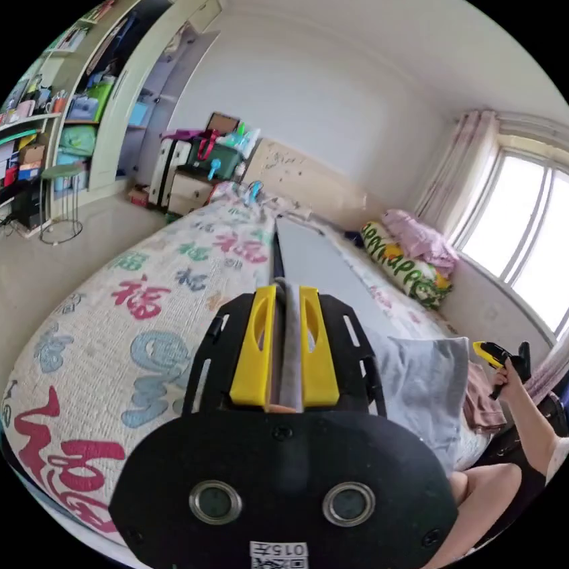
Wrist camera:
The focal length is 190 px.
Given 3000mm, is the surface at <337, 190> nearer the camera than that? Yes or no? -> yes
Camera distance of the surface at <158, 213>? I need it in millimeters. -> 1909mm
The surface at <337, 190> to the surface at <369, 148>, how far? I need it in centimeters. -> 80.3cm
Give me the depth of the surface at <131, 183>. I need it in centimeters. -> 200.7cm
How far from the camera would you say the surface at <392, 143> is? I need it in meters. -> 1.984m
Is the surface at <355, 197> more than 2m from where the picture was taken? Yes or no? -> yes
